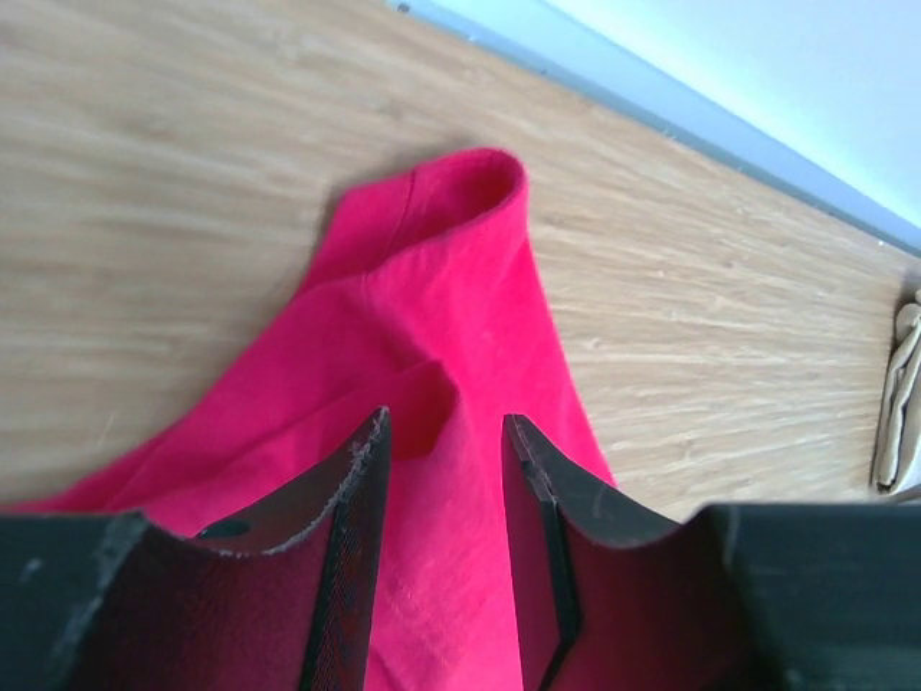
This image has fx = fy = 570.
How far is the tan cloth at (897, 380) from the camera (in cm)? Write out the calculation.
Actual size ≈ 17.4 cm
Edge pixels: (897, 314), (897, 491)
Apparent size = 491 − 314 = 177 px
Distance from the camera = focal length × actual size ÷ apparent size = 570 × 17.4 ÷ 177 = 56.0 cm
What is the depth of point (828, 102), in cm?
31.8
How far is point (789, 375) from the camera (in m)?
0.41
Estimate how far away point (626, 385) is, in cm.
28.2
